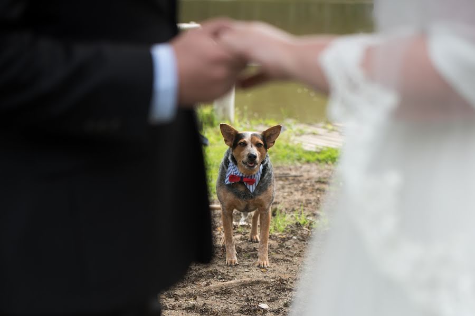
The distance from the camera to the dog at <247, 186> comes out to 3.33 m.
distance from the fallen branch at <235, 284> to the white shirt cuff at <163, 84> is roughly 1.80 m
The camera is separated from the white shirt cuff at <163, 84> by 1.39 m.
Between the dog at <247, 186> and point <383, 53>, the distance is 1.97 m.
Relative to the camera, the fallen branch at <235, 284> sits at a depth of 3.09 m.
